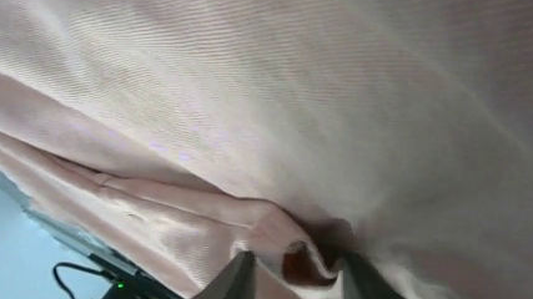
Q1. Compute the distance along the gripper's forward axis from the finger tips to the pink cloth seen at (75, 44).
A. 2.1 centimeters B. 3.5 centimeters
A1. B.

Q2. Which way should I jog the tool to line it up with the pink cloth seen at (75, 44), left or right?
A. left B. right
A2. A.

